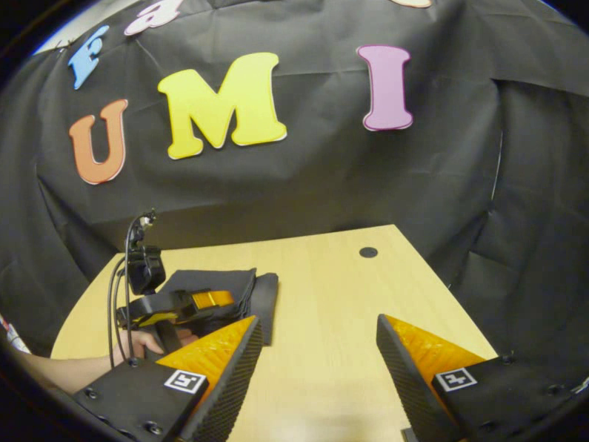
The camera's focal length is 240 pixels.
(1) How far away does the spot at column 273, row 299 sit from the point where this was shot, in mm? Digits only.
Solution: 509
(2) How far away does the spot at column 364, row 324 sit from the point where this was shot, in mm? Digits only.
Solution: 427
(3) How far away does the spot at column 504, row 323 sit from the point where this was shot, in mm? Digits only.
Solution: 611
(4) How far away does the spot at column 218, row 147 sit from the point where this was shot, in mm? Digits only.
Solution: 622
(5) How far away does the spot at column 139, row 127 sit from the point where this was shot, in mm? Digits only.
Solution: 581
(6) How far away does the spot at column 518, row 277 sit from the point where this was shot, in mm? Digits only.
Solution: 561
